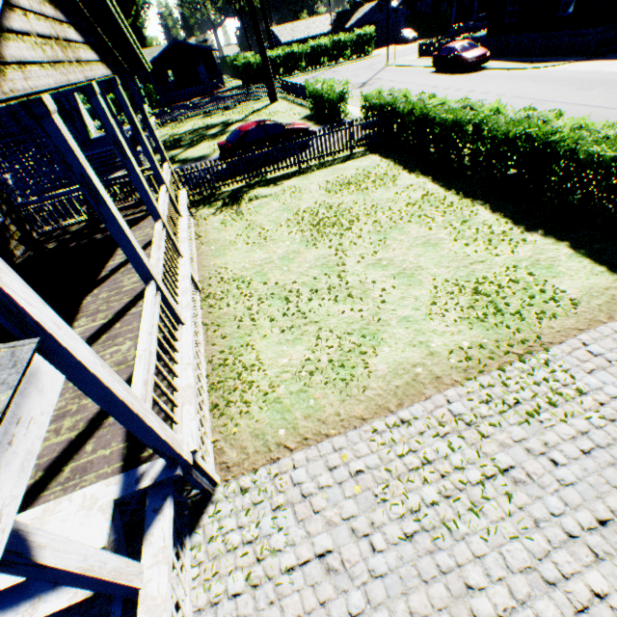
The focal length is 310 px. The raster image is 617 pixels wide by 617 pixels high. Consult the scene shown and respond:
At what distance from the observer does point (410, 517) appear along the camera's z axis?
3.73 metres

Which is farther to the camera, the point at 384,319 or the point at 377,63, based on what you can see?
the point at 377,63

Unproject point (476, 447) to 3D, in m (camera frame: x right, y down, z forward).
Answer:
(2.27, 1.88, 4.16)

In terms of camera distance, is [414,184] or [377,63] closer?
[414,184]

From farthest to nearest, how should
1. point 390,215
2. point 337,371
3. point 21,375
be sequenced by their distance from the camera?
point 390,215, point 337,371, point 21,375

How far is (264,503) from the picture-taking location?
13.5 ft

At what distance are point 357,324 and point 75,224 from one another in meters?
10.6

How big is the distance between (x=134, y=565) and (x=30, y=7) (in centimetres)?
638

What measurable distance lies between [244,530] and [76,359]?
3.06 meters

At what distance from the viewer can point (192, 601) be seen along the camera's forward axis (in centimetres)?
351

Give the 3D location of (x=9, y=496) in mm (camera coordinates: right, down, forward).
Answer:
(-1395, 878, 1438)

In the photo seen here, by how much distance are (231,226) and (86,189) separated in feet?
22.7

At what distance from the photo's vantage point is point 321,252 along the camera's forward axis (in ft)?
27.7

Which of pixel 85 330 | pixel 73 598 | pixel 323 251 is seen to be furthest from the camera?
pixel 323 251

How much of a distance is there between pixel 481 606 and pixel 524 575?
569mm

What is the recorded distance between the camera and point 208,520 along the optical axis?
409cm

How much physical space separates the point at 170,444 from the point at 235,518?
1555 millimetres

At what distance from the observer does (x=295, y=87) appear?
27.0 m

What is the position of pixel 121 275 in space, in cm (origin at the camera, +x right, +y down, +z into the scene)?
(-447, -80, 740)

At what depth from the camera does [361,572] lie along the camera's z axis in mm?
3443

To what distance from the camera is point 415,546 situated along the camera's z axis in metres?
3.53

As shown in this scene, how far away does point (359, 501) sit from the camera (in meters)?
3.95

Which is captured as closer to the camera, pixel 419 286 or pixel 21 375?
pixel 21 375
